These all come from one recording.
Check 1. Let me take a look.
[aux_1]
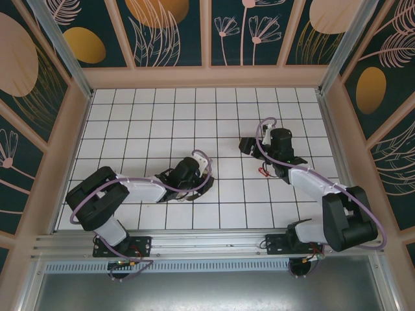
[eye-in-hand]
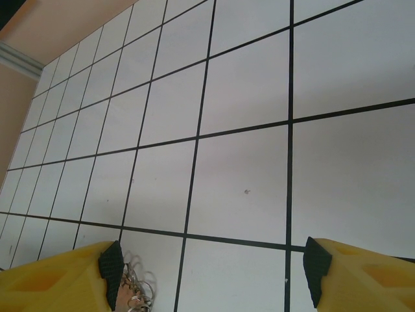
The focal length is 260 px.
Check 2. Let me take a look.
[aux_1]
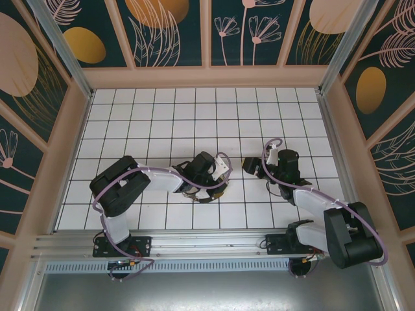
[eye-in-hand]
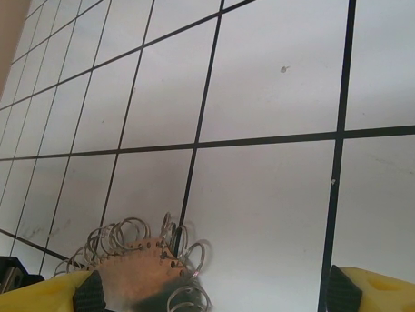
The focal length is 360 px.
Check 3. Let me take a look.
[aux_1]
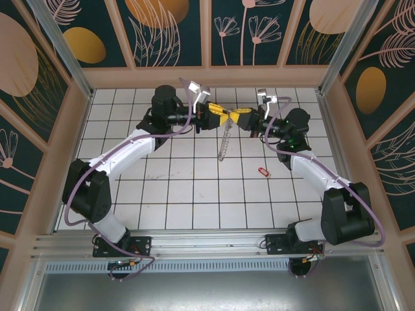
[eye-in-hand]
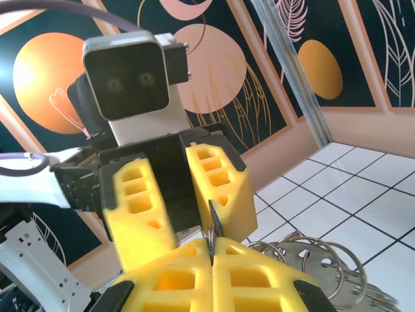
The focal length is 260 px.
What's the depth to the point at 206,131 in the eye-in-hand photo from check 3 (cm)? 16.7 cm or so.
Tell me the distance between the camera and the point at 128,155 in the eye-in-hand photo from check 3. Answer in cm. Around 15.9 cm.
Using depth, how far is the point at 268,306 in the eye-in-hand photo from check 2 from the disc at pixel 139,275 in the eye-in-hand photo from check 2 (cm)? roughly 10.0 cm
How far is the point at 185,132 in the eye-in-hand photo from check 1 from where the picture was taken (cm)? Its depth is about 28.7 cm.
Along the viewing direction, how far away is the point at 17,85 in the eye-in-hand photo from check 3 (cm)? Somewhere near 66.0 cm.
